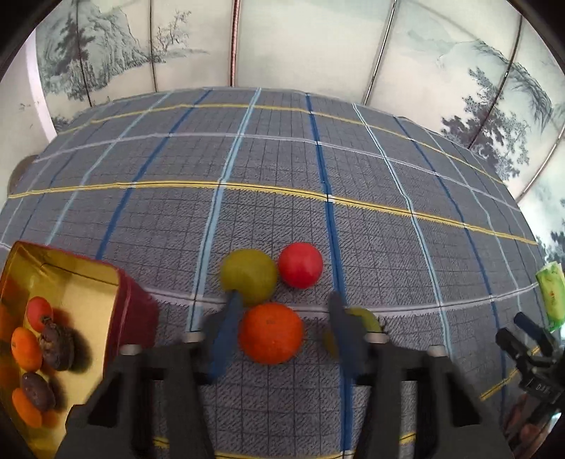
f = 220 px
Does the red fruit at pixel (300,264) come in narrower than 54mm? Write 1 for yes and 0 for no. 1
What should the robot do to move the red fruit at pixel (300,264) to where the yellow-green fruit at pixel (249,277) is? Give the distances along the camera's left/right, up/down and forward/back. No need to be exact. left by 31mm; down by 6mm; back by 13mm
